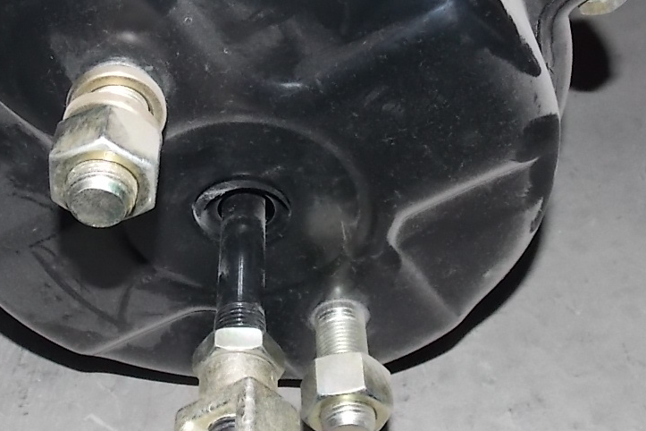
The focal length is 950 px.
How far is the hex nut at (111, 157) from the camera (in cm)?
22.4
